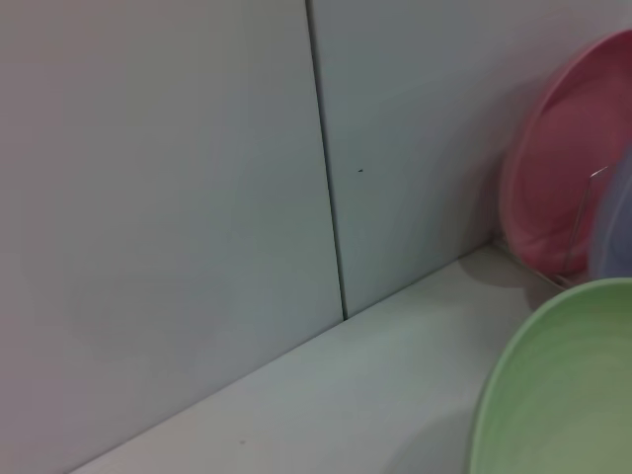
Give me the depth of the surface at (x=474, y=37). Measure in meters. The depth is 0.439 m.
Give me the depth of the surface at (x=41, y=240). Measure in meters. The depth is 0.331 m.
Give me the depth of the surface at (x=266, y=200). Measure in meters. The depth is 0.407 m.
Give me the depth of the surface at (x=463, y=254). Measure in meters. The depth is 0.577 m.
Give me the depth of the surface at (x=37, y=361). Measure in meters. The depth is 0.370 m.
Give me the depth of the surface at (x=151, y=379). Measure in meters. The depth is 0.433 m.
